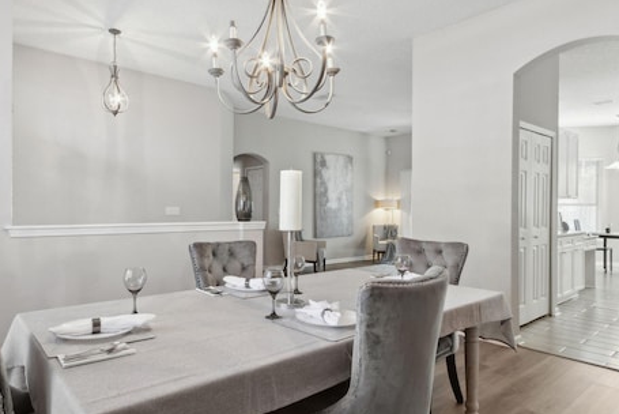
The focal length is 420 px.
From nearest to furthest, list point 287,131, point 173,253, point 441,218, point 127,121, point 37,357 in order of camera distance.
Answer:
point 37,357 → point 173,253 → point 441,218 → point 127,121 → point 287,131

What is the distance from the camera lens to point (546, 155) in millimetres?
4729

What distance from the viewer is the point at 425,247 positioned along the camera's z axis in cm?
287

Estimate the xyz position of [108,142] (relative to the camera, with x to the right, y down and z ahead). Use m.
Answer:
(-2.50, -0.80, 4.91)

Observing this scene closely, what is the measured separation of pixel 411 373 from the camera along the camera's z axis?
4.13 feet

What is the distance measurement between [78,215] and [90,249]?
2077mm

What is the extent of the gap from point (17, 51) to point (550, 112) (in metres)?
5.82

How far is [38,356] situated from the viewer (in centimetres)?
117

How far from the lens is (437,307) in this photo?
1.32 metres

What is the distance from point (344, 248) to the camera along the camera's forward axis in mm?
9135

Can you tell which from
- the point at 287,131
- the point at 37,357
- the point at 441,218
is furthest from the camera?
the point at 287,131

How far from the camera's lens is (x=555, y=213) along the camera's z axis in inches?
190

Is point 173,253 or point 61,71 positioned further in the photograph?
point 61,71

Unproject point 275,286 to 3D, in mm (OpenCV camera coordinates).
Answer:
(-133, 303, 1562)

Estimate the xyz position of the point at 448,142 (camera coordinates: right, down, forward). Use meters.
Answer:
(1.27, -0.60, 4.08)

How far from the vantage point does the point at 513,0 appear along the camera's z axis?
12.0 feet

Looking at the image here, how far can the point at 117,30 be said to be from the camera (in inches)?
157

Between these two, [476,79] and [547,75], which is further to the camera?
[547,75]

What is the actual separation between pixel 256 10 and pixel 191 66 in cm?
167

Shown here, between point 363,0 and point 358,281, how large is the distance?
242cm

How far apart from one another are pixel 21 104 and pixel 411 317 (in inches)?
190

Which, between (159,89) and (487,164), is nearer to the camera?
(487,164)

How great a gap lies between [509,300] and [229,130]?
14.4 ft
